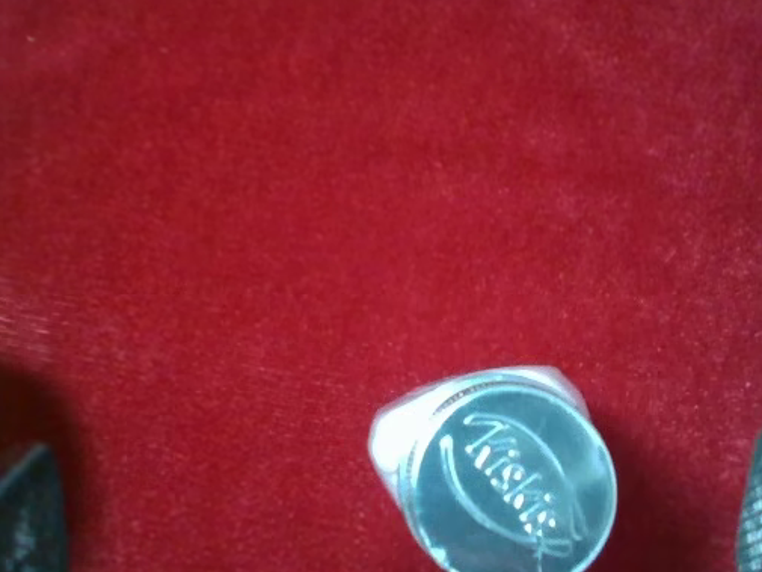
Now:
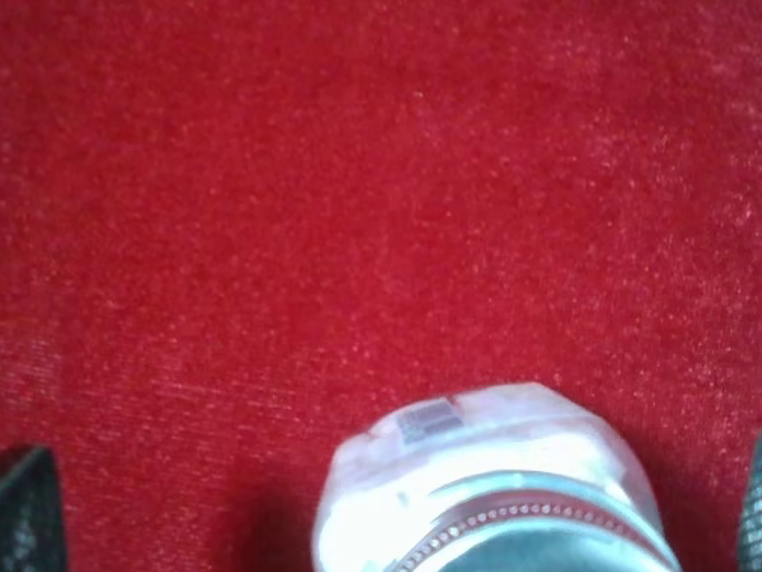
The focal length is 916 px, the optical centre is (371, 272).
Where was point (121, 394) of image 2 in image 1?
[220, 374]
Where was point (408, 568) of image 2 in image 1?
[435, 414]
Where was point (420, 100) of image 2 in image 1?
[439, 169]
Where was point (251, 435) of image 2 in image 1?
[313, 406]
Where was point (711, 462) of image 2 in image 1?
[649, 431]
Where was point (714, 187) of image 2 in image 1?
[648, 234]
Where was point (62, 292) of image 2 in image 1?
[181, 299]
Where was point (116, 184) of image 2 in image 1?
[222, 224]
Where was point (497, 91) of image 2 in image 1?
[493, 163]
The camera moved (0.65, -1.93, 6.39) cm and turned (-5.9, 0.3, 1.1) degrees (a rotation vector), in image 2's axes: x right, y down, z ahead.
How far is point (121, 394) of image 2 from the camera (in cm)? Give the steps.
Match in image 1: (220, 374)
Lens distortion: small
Corrected for the turn = (220, 374) rotated by (5.9, -0.3, -1.1) degrees = (217, 282)
Parallax in y = 282 - 394 = -112 px
Pixels from centre = 282 - 272 = 10 px
Depth = (focal length × move down - pixels from centre × move ahead) / parallax = (916 × (-1.93) - 10 × 6.39) / (-112) = (-1767.88 - 63.9) / (-112) = -1831.78 / (-112) = 16.4 cm
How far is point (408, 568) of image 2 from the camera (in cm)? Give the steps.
Match in image 1: (435, 414)
Lens distortion: small
Corrected for the turn = (435, 414) rotated by (5.9, -0.3, -1.1) degrees = (431, 317)
Parallax in y = 317 - 568 = -251 px
Pixels from centre = 317 - 272 = 45 px
Depth = (focal length × move down - pixels from centre × move ahead) / parallax = (916 × (-1.93) - 45 × 6.39) / (-251) = (-1767.88 - 287.55) / (-251) = -2055.43 / (-251) = 8.2 cm
